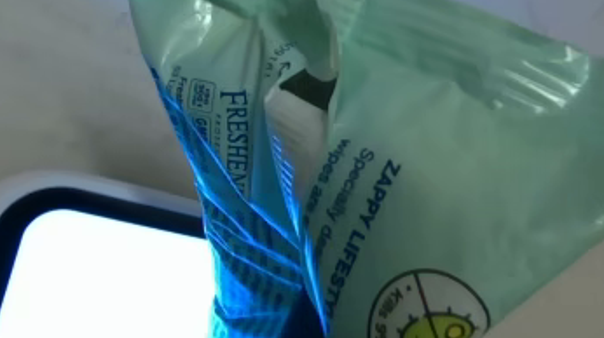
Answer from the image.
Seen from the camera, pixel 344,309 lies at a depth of 7 centimeters.
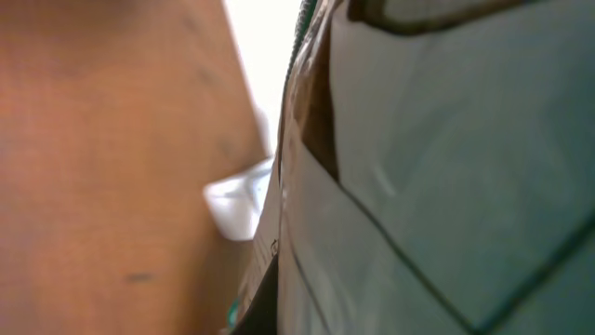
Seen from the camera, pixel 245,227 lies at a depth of 41 centimeters.
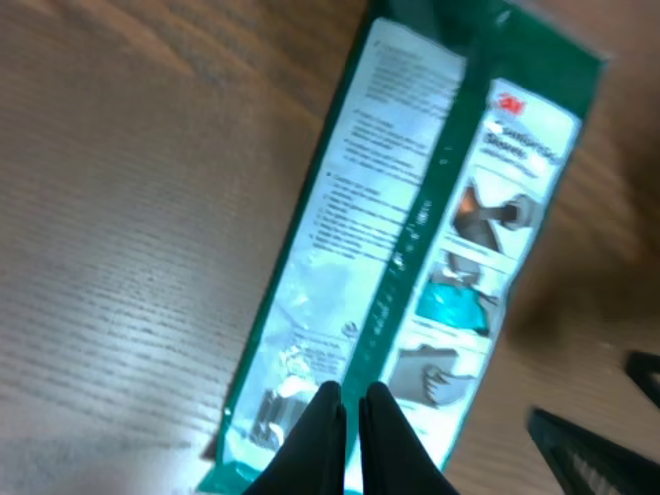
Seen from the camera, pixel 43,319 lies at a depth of 22 centimeters.
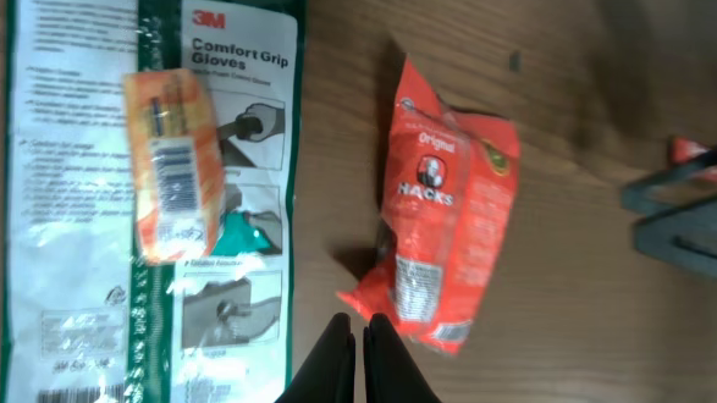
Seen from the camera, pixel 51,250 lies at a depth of 18 centimeters.
